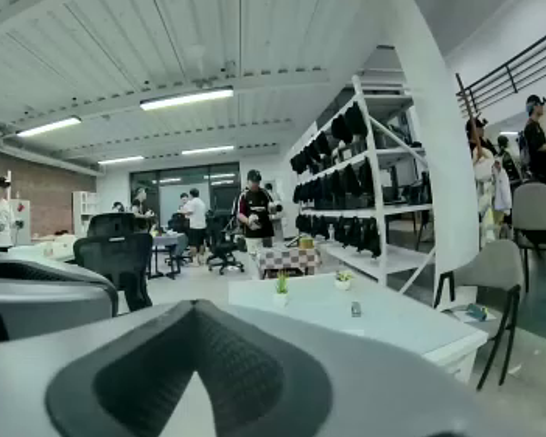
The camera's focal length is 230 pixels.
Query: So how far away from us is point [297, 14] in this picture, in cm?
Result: 191.7 cm.
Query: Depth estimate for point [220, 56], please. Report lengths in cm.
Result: 235.8 cm.
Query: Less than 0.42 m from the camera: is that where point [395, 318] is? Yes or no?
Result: No.
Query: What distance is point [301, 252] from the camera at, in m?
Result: 2.650 m.
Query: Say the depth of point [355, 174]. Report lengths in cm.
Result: 197.5 cm.
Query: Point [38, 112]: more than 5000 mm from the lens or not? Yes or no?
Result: No.
